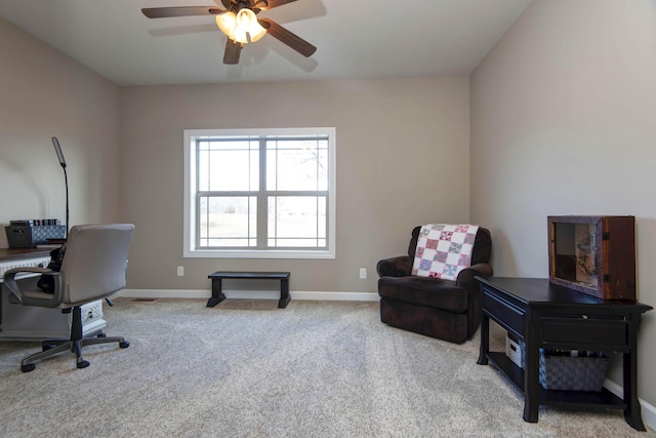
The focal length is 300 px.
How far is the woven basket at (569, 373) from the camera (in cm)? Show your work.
Opposite edges: (539, 369), (606, 372)
True size ≈ 36.9 cm
Size in the image = √((606 − 539)² + (372 − 369)²) = 67 px
Depth = focal length × true size ÷ size in the image = 300 × 36.9 ÷ 67 = 165.2 cm
